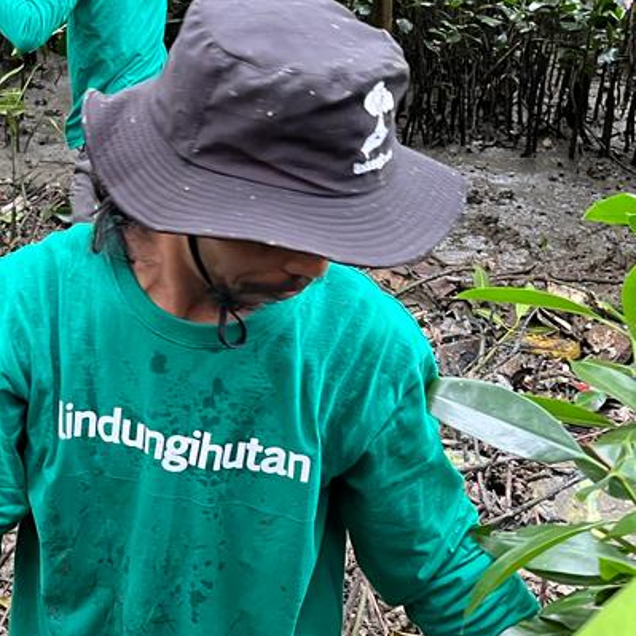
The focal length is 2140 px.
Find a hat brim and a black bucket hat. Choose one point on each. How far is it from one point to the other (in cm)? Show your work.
Hat brim: pixel (266, 206), depth ≈ 176.6 cm
Black bucket hat: pixel (276, 134), depth ≈ 176.9 cm
Difference across the image ≈ 6.0 cm
Depth difference = 176.9 - 176.6 = 0.3 cm
Total distance = √(difference across the image² + depth difference²) = √(6.0² + 0.3²) = 6.0 cm
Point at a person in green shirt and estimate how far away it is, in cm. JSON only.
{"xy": [209, 407], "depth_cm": 191.7}
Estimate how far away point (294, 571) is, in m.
1.955
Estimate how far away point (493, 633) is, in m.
1.861
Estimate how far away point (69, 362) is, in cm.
193.9
